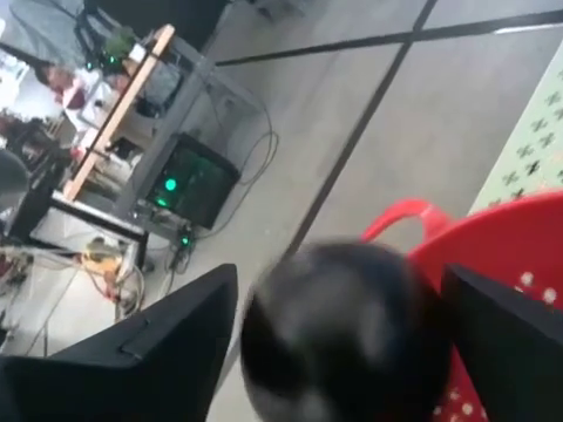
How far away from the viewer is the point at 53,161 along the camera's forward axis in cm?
298.2

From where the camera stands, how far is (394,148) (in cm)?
178.5

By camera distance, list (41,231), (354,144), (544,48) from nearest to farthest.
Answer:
(544,48)
(354,144)
(41,231)

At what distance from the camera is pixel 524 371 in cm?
6.8

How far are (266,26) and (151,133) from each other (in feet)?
5.797

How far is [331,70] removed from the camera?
256.4 cm

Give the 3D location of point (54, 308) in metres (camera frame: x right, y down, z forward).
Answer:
(-2.342, 1.017, 4.095)

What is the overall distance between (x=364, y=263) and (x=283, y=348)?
0.088 ft

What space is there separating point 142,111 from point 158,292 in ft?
4.680

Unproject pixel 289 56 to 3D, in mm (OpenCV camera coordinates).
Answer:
(70, -1294, 3198)

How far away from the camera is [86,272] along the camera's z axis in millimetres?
3757

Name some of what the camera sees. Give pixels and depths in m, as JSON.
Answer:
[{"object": "dark purple plum", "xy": [340, 339], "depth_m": 0.080}]

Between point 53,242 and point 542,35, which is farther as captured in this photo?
point 53,242

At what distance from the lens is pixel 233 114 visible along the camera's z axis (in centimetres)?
345.4

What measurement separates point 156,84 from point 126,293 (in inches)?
71.00

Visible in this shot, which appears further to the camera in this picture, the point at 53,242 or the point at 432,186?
the point at 53,242

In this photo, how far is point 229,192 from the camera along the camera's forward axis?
9.547ft

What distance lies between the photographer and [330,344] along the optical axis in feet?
0.262
